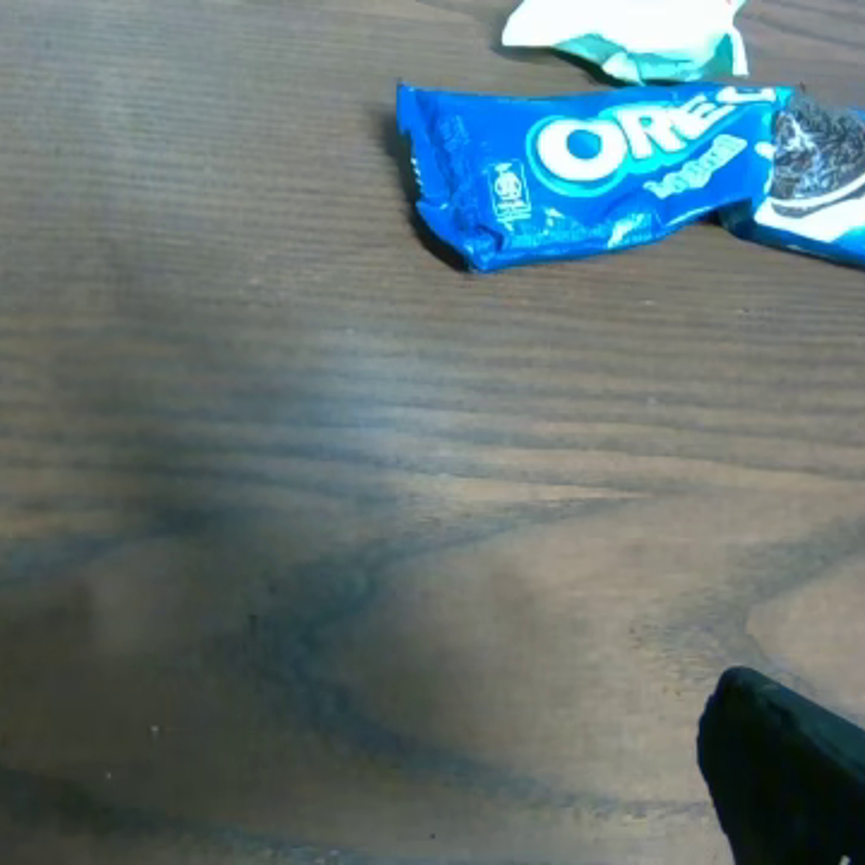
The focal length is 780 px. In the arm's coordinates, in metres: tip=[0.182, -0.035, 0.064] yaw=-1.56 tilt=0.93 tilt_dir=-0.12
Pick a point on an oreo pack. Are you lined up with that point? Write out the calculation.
Oreo pack: pixel (556, 176)
Where the gripper would land if lowered vertically: (256, 757)
Offset right in the image ≈ 0.074 m
Offset up in the image ≈ 0.149 m
Image right, in the arm's axes = (cos(yaw), sin(yaw)) = (cos(-1.56), sin(-1.56)) = (0.011, -1.000)
Image up, in the arm's axes = (-sin(yaw), cos(yaw)) = (1.000, 0.011)
Move = offset right * image right + offset up * image up = 0.074 * (0.011, -1.000) + 0.149 * (1.000, 0.011) = (0.150, -0.072) m
New position = tip + move = (0.182, -0.035) + (0.150, -0.072) = (0.332, -0.107) m
Length of the move = sqrt(0.150^2 + (-0.072)^2) = 0.166 m
Lined up (within 0.02 m)? 0.166 >= 0.02, so no
